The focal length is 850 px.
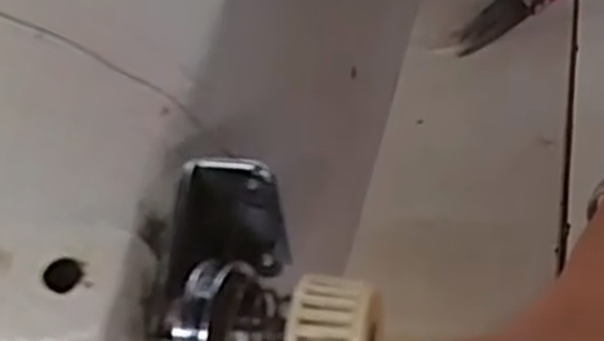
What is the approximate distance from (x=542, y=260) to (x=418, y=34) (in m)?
0.12

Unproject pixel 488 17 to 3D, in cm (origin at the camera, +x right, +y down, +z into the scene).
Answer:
(8.4, -6.9, 38.3)

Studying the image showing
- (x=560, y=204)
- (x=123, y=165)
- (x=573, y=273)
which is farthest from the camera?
(x=560, y=204)

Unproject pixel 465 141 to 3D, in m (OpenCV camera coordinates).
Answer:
(0.071, -0.013, 0.370)

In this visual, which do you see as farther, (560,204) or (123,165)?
(560,204)

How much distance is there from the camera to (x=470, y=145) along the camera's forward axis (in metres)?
0.37

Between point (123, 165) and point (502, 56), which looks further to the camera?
point (502, 56)

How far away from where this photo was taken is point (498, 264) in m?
0.34

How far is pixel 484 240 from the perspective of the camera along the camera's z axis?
1.127 ft

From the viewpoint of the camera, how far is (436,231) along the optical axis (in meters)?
0.35

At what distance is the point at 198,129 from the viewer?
0.391 ft

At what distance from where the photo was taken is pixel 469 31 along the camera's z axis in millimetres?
386

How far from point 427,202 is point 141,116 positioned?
0.829ft

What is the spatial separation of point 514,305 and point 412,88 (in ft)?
0.37

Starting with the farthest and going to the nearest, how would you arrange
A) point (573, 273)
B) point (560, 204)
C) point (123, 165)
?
1. point (560, 204)
2. point (573, 273)
3. point (123, 165)

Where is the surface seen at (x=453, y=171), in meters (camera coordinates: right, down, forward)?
(0.065, 0.000, 0.363)

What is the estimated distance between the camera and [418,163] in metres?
0.36

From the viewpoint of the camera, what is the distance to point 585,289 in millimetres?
257

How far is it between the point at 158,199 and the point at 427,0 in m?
0.28

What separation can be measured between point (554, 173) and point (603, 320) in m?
0.11

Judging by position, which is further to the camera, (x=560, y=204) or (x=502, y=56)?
(x=502, y=56)

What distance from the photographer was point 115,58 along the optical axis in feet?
0.39
